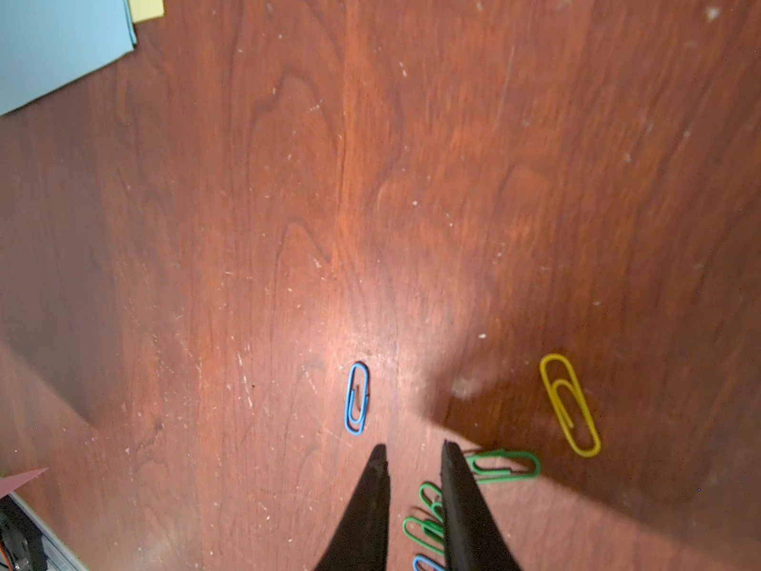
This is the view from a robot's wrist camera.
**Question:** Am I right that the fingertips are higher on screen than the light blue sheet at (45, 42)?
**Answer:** No.

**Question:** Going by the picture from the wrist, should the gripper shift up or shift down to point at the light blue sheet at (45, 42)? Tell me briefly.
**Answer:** Shift up, then it points at the light blue sheet at (45, 42).

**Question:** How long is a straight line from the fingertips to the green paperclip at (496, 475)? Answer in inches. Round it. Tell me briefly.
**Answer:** About 1 inch straight-line.

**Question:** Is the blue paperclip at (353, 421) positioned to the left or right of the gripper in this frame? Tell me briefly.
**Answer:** Going by the photo, left.

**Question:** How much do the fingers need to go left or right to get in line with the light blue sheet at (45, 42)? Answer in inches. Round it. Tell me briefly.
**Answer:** Looks like 7 inches to the left.

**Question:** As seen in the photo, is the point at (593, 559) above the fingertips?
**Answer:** No.

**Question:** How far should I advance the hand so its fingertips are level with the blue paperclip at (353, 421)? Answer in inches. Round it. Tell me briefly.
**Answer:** Looks like 1 inch.

